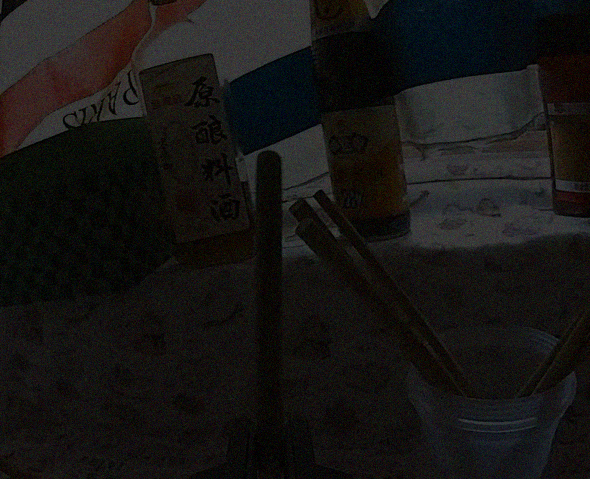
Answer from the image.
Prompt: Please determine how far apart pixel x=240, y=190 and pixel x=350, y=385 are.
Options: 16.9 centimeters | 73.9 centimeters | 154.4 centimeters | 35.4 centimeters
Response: 16.9 centimeters

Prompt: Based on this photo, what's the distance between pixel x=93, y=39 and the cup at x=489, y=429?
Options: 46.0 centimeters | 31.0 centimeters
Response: 46.0 centimeters

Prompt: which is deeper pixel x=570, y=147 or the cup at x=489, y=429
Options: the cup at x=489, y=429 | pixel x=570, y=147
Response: pixel x=570, y=147

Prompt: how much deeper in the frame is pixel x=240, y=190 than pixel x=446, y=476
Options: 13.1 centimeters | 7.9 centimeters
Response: 13.1 centimeters

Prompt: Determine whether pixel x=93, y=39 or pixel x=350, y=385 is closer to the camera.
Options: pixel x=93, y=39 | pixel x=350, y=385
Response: pixel x=350, y=385

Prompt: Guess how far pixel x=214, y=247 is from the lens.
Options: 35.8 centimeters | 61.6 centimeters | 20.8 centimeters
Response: 35.8 centimeters

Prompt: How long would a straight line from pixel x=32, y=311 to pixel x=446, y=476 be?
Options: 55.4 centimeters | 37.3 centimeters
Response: 37.3 centimeters

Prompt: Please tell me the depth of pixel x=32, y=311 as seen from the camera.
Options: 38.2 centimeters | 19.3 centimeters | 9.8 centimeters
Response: 38.2 centimeters

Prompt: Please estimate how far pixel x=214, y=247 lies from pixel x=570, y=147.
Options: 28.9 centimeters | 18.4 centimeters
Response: 28.9 centimeters

